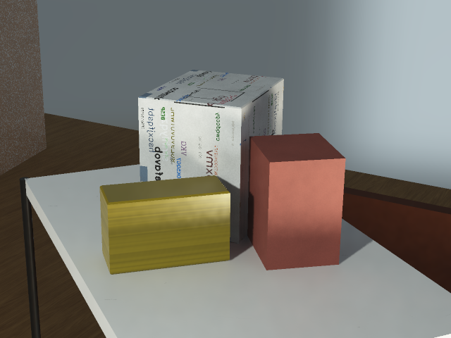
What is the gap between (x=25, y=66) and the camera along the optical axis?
17.826 ft

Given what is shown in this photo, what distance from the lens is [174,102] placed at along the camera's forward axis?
0.549 meters

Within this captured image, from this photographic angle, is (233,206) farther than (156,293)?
Yes

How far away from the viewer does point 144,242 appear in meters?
0.516

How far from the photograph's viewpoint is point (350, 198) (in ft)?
3.308

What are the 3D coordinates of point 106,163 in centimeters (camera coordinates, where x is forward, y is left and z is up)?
(552.9, 81.6, 3.6)

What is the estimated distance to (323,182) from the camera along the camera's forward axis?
0.514 m

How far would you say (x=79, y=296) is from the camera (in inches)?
147.50

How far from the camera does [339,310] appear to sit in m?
0.478

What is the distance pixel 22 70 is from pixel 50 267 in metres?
1.874

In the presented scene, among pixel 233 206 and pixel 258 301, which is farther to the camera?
pixel 233 206

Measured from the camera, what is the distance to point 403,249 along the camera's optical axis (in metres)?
0.991

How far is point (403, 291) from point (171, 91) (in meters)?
0.211

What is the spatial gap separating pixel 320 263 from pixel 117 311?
141 millimetres

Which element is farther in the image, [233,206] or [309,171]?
[233,206]

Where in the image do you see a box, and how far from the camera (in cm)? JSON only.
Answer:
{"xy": [208, 131], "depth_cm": 54.6}

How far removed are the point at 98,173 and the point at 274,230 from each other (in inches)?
9.16

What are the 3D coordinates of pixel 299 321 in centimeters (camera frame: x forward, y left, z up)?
(46.5, -4.3, -8.8)
